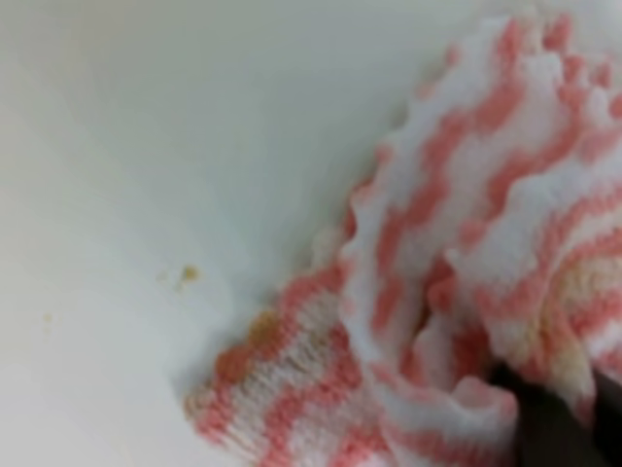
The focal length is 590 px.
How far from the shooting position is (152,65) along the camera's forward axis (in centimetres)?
12.9

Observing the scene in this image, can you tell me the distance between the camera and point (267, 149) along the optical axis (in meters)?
0.13

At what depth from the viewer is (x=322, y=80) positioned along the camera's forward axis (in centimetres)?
13.3

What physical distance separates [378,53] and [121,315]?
8.3 cm

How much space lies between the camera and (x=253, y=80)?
0.13m

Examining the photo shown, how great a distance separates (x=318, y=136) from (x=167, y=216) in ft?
0.13

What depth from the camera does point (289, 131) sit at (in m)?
0.13

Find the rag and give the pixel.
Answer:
(437, 243)

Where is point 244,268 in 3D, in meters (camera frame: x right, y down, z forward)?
(-0.013, 0.004, 0.135)

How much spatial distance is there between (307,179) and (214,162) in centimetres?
2.1

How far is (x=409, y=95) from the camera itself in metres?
0.14

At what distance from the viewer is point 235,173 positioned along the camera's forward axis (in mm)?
133

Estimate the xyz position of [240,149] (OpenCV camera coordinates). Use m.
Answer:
(-0.013, -0.023, 0.133)

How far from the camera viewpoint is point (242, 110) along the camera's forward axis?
0.13 m

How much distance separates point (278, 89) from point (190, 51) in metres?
0.02
